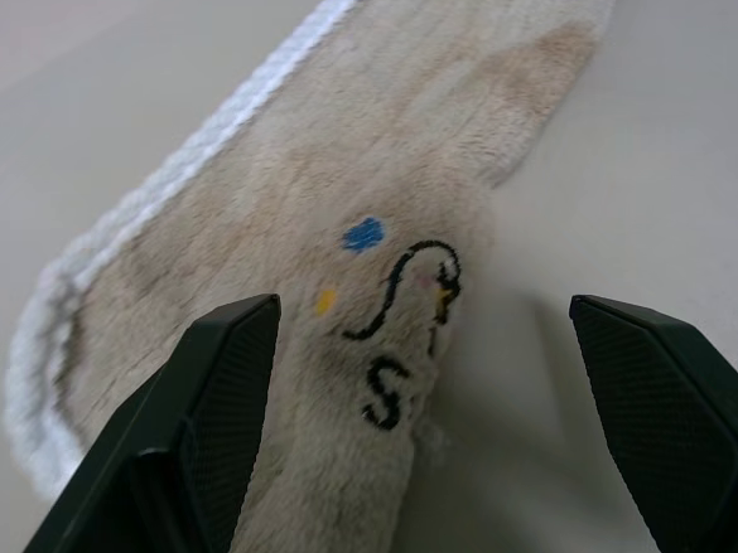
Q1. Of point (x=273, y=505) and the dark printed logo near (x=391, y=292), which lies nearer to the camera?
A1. point (x=273, y=505)

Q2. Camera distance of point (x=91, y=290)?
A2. about 12.1 centimetres

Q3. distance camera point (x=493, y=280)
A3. about 12.1 centimetres

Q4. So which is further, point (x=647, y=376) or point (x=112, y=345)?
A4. point (x=112, y=345)

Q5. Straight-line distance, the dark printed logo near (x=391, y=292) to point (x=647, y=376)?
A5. about 5.3 centimetres

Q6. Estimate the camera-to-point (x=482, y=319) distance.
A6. about 11.7 centimetres

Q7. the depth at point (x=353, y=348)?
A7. about 10.5 centimetres

